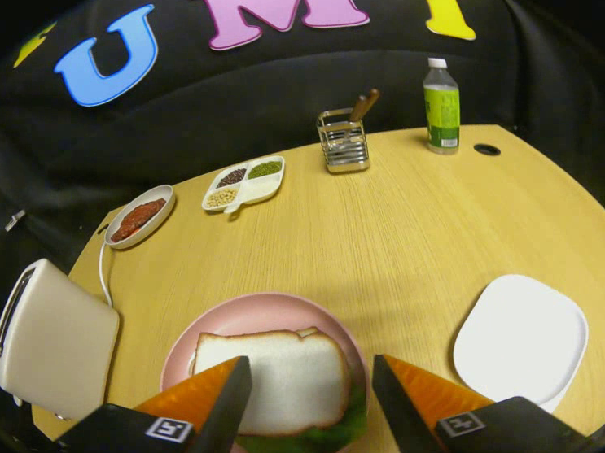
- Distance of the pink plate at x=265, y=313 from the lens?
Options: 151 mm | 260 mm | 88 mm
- 260 mm
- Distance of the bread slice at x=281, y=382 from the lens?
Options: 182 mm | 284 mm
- 182 mm
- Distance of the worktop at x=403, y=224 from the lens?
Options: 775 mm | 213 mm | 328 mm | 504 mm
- 328 mm
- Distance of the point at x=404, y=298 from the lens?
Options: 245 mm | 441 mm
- 245 mm
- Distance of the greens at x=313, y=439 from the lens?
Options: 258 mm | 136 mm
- 136 mm
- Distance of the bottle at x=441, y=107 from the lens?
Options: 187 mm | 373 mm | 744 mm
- 373 mm
